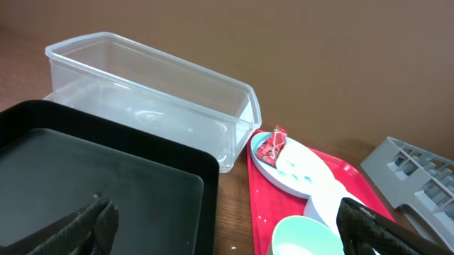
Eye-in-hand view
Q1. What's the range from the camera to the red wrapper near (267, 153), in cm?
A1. 45.7 cm.

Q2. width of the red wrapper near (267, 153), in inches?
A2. 1.5 in.

